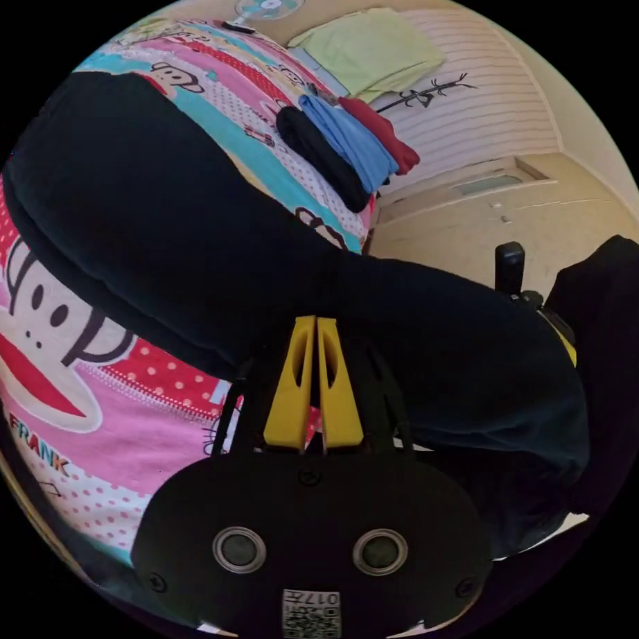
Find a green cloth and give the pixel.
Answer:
[371,49]

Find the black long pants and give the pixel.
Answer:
(192, 233)

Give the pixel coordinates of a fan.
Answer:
[267, 1]

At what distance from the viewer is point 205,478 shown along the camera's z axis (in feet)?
0.131

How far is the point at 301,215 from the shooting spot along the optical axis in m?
0.300

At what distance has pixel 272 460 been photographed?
0.048 metres

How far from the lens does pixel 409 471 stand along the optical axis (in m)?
0.044

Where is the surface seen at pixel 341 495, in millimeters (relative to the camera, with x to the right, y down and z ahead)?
(6, 47, 39)

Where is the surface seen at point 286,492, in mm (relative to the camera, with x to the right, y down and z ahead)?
(-9, 47, 40)

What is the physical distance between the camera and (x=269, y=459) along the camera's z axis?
0.158ft

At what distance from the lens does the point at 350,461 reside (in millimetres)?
48

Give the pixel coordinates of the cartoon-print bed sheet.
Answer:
[59,372]

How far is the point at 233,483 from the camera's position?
0.133ft

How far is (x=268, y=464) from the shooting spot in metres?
0.047
